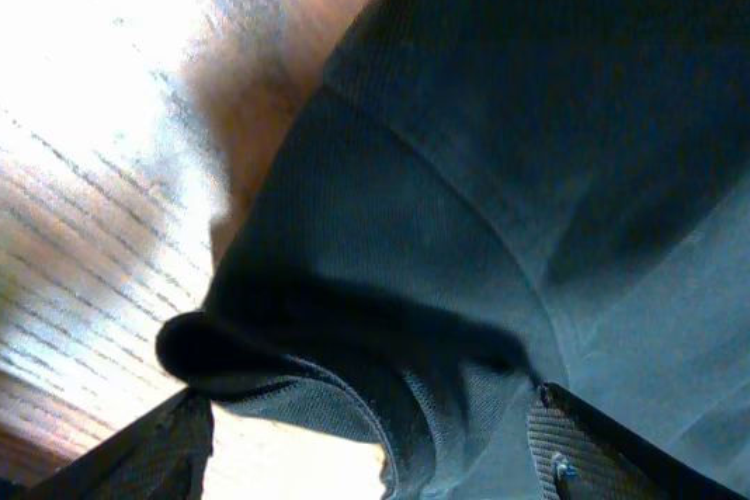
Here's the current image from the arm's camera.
Pointing the fingers straight at the black garment at pixel (531, 224) calls for a shift of 3.8 cm to the right and 3.0 cm up.
The distance between the camera and the black garment at pixel (531, 224) comes out to 10.6 cm.
